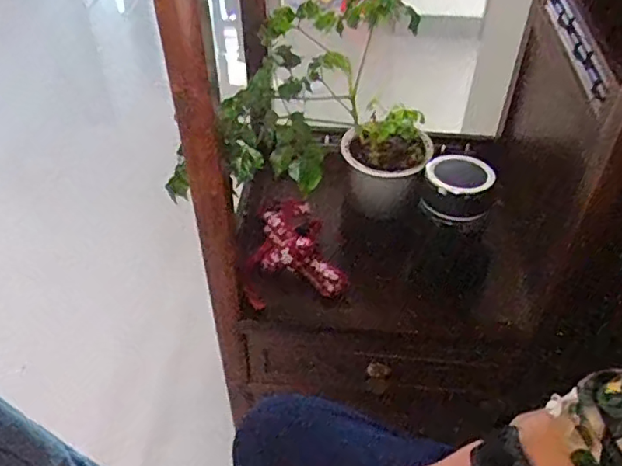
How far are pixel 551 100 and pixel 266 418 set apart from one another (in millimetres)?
461

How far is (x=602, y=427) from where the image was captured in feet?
1.115

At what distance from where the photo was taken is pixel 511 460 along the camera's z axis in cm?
36.3

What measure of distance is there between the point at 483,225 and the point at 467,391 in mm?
207

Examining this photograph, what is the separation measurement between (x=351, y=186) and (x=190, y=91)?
12.40 inches

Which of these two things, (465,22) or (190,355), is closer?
(190,355)

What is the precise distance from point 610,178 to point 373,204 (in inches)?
10.97

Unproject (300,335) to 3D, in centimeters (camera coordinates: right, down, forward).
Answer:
(-1.3, 12.3, 70.4)

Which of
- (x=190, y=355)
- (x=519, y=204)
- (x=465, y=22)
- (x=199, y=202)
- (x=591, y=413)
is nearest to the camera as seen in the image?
(x=591, y=413)

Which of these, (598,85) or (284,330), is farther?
(284,330)

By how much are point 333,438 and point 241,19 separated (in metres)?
0.517

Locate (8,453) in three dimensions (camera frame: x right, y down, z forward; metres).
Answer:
(-0.219, 0.160, 0.424)

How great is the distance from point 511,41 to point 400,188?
0.550 metres

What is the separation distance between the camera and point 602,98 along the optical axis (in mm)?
515

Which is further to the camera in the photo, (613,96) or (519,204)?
(519,204)

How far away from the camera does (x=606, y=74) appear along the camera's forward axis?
52.2 centimetres

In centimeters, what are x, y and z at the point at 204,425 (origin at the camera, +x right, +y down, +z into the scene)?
(-21.5, 38.9, 118.5)

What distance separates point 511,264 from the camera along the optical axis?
673 millimetres

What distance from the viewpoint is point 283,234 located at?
0.755m

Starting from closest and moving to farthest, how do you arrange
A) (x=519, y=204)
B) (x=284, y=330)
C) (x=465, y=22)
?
(x=519, y=204)
(x=284, y=330)
(x=465, y=22)

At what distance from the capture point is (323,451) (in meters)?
0.535

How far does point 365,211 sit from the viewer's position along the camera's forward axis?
2.498 feet

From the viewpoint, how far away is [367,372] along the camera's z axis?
0.723m
